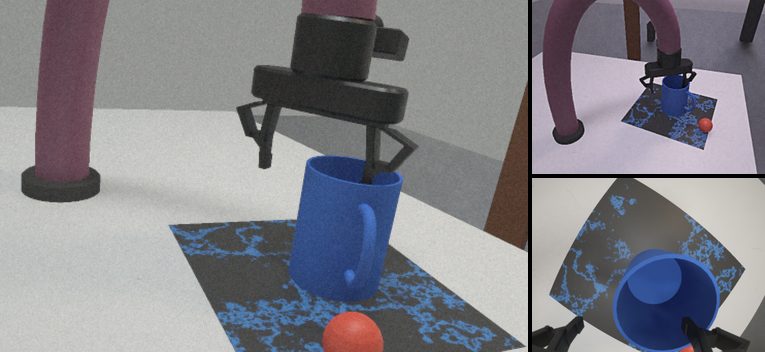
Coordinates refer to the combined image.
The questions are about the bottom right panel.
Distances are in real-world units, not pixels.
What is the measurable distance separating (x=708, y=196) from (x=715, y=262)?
0.110 metres

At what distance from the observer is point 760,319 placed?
126.0cm

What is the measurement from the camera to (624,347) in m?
0.232

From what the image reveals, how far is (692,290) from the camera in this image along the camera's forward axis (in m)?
0.165

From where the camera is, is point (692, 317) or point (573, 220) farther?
point (573, 220)

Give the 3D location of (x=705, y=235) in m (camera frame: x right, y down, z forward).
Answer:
(0.091, -0.048, 0.211)

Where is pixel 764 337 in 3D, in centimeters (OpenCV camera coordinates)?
(163.2, 96.6, 132.5)

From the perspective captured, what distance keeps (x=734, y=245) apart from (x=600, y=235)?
22.3cm

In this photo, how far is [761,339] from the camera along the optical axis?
4.344 ft

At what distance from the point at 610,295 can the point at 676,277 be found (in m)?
0.107

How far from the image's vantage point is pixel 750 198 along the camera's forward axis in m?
0.206

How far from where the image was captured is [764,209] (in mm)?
211

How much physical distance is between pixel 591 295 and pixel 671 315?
129 mm

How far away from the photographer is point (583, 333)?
0.223 meters

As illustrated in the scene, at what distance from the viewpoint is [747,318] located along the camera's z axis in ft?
0.798

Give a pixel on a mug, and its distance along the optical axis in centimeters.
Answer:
(664, 300), 21.7 centimeters
